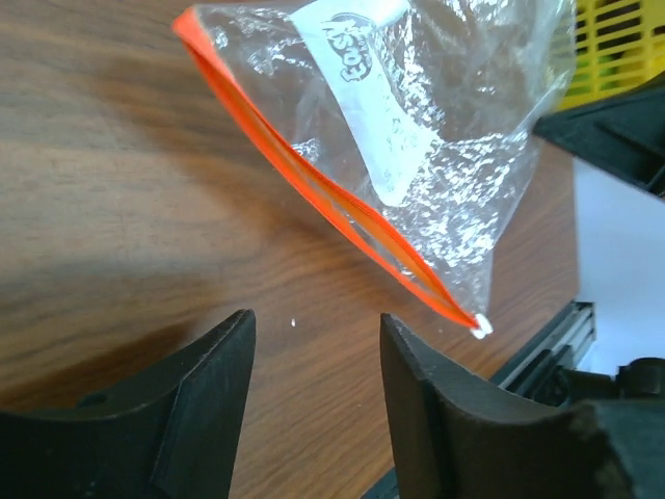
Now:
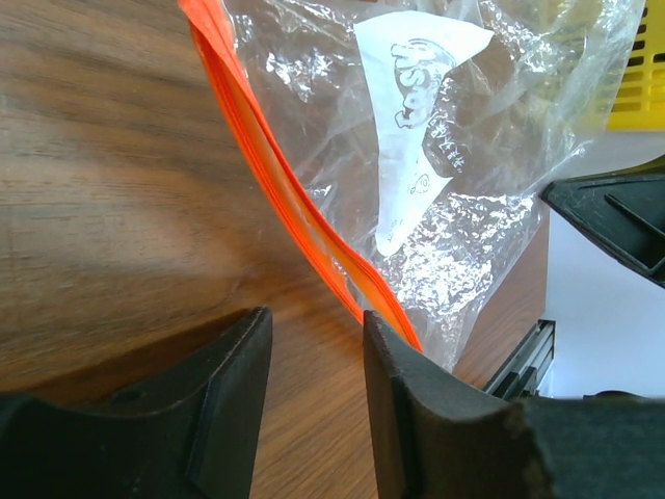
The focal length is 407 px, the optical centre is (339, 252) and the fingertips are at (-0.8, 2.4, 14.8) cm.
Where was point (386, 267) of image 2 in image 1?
[394, 216]
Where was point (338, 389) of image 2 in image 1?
[359, 336]
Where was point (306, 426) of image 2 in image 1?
[332, 363]
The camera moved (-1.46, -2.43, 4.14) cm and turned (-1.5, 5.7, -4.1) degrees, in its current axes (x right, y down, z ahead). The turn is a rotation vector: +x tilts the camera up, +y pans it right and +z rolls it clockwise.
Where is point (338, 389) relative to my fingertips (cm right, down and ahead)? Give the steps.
Same point in image 1: (359, 336)
Lens distortion: small
Without the rotation = (359, 336) rotated by (1.5, -5.7, 4.1) degrees = (313, 325)
Shift in y = 325 - 389 = -64 px
Pixels from centre = 325 - 252 = 73 px
Depth = (focal length * move down - pixels from centre * move ahead) / shift = (407 * (-2.43) - 73 * 4.14) / (-64) = (-989.01 - 302.22) / (-64) = -1291.23 / (-64) = 20.2 cm
Right of the camera = (x - centre x) * depth / focal length = (338 - 339) * 20.2 / 407 = 0.0 cm
Down from the camera = (y - centre y) * depth / focal length = (389 - 252) * 20.2 / 407 = 6.8 cm
Offset = (right, down, depth) - fingertips = (0.0, 6.8, 20.2) - (-0.8, 2.4, 14.8) = (0.8, 4.4, 5.4) cm
Would the fingertips close on that exact spot? no
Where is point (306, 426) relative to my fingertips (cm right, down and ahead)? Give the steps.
Same point in image 1: (332, 363)
Lens distortion: small
Without the rotation = (332, 363) rotated by (1.5, -5.7, 4.1) degrees = (284, 350)
Shift in y = 350 - 426 = -76 px
Pixels from centre = 350 - 252 = 98 px
Depth = (focal length * move down - pixels from centre * move ahead) / shift = (407 * (-2.43) - 98 * 4.14) / (-76) = (-989.01 - 405.72) / (-76) = -1394.73 / (-76) = 18.4 cm
Right of the camera = (x - centre x) * depth / focal length = (306 - 339) * 18.4 / 407 = -1.5 cm
Down from the camera = (y - centre y) * depth / focal length = (426 - 252) * 18.4 / 407 = 7.9 cm
Offset = (right, down, depth) - fingertips = (-1.5, 7.9, 18.4) - (-0.8, 2.4, 14.8) = (-0.7, 5.5, 3.6) cm
Would the fingertips close on that exact spot? no
